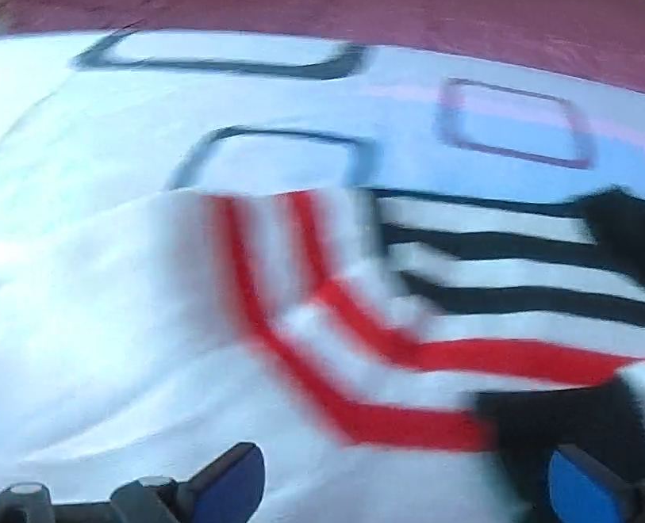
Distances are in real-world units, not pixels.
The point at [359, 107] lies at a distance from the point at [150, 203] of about 0.185 meters.
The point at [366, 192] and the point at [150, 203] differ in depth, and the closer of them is the point at [150, 203].
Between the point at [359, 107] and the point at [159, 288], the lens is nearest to the point at [159, 288].
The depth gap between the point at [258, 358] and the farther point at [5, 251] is 0.055 meters.
